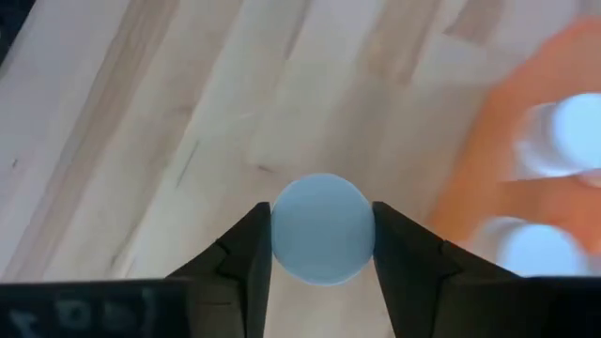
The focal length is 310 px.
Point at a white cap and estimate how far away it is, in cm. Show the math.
Pixel: (322, 214)
Edge pixels: (323, 174), (323, 284)
Size in the image = 284 − 174 = 110 px
True size ≈ 3.6 cm
Distance = focal length × true size / size in the image = 310 × 3.6 / 110 = 10.1 cm
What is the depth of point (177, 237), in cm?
20.3
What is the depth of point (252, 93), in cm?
21.4
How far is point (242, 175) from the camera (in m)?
0.21
